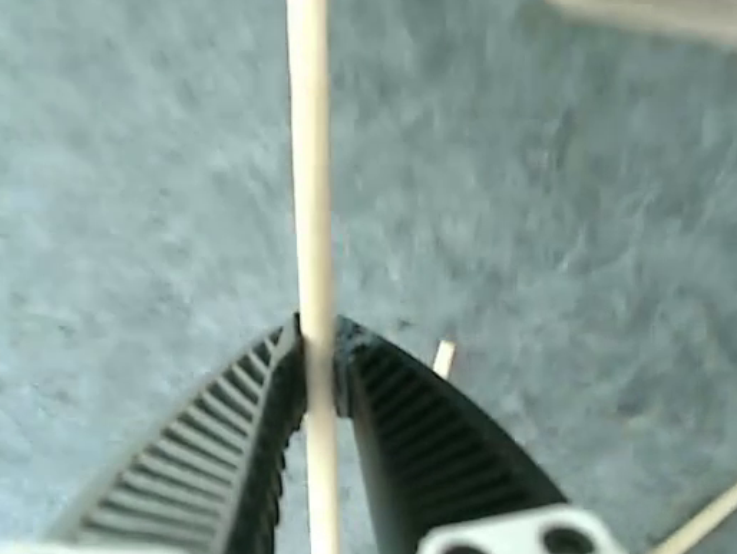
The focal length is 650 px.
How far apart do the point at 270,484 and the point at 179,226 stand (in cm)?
10.7

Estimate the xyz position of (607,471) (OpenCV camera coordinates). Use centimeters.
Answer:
(7.5, 6.1, 20.8)

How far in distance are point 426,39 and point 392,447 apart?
0.356 feet

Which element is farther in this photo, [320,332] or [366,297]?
[366,297]

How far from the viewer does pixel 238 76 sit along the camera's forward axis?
0.569ft

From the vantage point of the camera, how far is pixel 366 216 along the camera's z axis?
182mm

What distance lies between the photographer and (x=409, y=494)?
0.091 meters

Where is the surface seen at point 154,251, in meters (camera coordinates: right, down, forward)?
(-0.063, -0.007, 0.191)

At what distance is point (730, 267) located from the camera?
7.23 inches

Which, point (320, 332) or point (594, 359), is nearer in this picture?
point (320, 332)

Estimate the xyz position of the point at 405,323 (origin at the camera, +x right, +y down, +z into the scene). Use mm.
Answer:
(11, 14, 193)

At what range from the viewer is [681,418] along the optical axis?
7.94 inches

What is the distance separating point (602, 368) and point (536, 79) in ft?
0.286

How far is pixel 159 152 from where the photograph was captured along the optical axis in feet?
0.591

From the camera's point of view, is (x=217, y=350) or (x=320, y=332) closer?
(x=320, y=332)

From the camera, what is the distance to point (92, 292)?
195mm

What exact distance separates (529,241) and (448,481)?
10.5 cm

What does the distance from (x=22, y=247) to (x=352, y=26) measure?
0.114 m

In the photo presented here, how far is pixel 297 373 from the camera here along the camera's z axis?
0.122 metres

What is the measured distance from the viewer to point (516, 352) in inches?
7.69

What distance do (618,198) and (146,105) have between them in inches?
5.14
